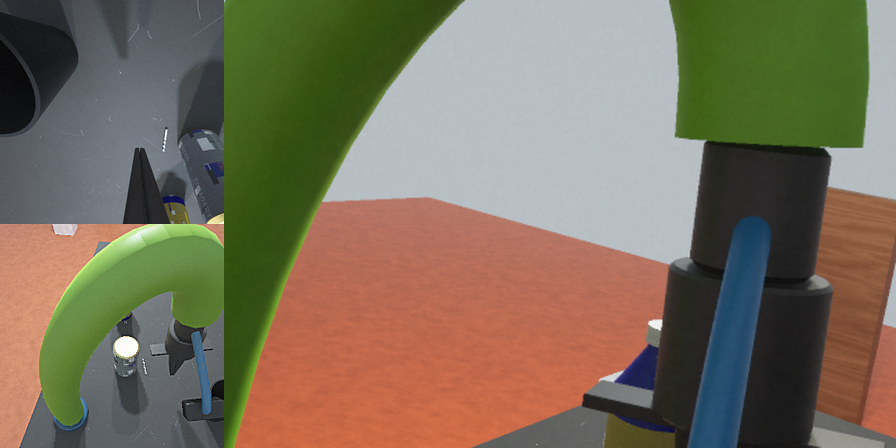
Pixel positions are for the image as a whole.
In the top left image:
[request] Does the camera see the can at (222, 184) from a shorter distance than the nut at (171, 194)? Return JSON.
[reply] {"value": true}
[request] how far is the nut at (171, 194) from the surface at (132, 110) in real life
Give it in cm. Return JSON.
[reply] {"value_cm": 24}
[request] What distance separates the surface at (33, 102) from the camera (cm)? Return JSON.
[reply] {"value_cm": 15}
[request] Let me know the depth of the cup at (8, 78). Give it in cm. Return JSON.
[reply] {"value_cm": 16}
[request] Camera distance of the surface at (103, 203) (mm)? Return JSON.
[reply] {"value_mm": 371}
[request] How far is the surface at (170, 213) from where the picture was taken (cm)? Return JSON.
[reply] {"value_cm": 29}
